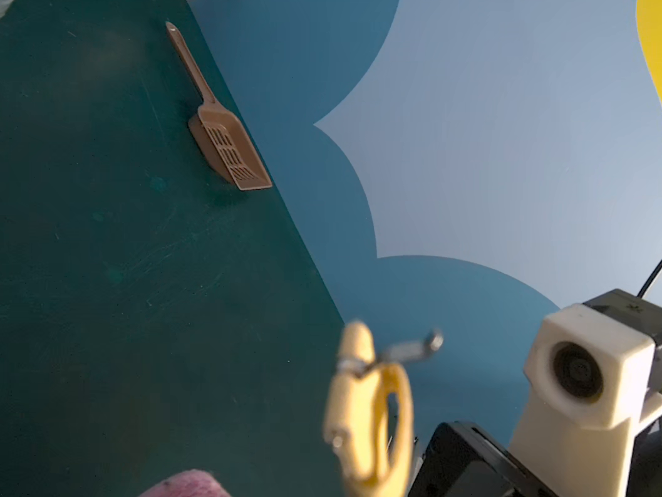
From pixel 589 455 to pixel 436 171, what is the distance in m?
0.498

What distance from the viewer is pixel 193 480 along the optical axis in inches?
5.10

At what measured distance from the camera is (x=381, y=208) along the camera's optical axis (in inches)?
25.36

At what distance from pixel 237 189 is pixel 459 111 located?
0.315m

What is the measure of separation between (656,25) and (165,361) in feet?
2.087

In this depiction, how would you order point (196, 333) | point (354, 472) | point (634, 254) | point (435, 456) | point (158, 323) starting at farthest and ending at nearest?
point (634, 254), point (196, 333), point (158, 323), point (435, 456), point (354, 472)

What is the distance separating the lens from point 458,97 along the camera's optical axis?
0.582m

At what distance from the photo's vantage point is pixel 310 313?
0.561m

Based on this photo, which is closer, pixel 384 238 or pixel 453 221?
pixel 453 221

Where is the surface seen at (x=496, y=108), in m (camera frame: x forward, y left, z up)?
(0.565, -0.228, 0.174)

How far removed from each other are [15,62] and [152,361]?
23.1 cm

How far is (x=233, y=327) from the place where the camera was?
1.398ft

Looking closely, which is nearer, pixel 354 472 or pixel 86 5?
pixel 354 472

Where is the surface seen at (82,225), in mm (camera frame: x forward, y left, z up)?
(338, 180, 13)

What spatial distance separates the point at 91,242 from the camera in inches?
13.28

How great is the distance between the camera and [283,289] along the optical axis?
20.88 inches

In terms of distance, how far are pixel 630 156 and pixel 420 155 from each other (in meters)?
0.277

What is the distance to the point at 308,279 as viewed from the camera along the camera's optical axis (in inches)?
23.39

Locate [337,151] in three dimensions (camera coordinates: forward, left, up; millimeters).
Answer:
(654, -14, 132)

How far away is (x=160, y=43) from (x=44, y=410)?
0.410 m

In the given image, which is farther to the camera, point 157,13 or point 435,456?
point 157,13

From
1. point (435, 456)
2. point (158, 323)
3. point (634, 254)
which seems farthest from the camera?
point (634, 254)

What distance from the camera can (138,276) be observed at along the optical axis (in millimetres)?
359
